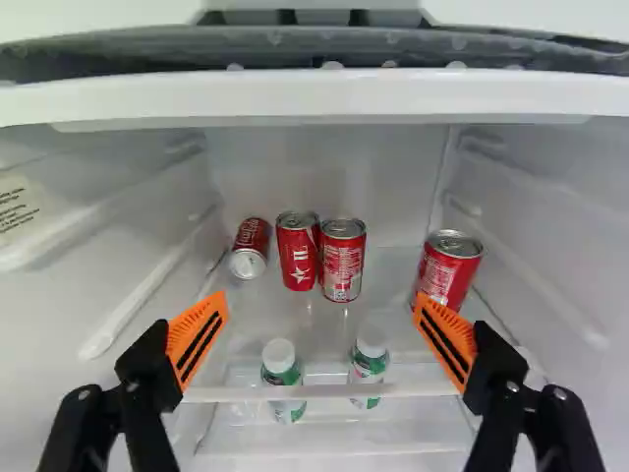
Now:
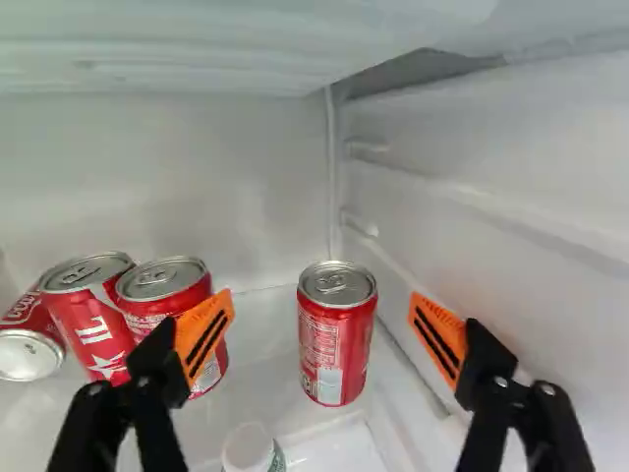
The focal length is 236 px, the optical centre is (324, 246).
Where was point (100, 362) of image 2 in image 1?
[298, 272]
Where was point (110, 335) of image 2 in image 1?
[307, 257]
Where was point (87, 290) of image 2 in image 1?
[304, 230]
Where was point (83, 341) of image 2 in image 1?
[294, 258]
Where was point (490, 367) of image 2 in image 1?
on the gripper
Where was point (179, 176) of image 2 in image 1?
[329, 159]
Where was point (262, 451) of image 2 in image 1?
[381, 342]
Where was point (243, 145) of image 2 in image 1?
[376, 136]
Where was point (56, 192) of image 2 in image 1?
[257, 167]
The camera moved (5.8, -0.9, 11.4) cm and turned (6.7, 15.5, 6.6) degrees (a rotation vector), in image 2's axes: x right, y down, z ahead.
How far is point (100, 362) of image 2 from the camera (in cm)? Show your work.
Match in image 1: (298, 272)
Lens distortion: small
With the camera's turn undone = (298, 272) rotated by (-6.7, -15.5, -6.6) degrees = (234, 310)
Disparity in x = 234 - 100 = 134 px
Pixels from centre = 234 - 324 = -90 px
Depth = (focal length * move right - pixels from centre * move ahead) / disparity = (236 * 5.8 - (-90) * 11.4) / 134 = (1368.8 - (-1026)) / 134 = 2394.8 / 134 = 17.9 cm
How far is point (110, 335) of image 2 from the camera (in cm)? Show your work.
Match in image 1: (307, 257)
Lens distortion: small
With the camera's turn undone = (307, 257) rotated by (-6.7, -15.5, -6.6) degrees = (242, 292)
Disparity in x = 242 - 110 = 132 px
Pixels from centre = 242 - 324 = -82 px
Depth = (focal length * move right - pixels from centre * move ahead) / disparity = (236 * 5.8 - (-82) * 11.4) / 132 = (1368.8 - (-934.8)) / 132 = 2303.6 / 132 = 17.5 cm
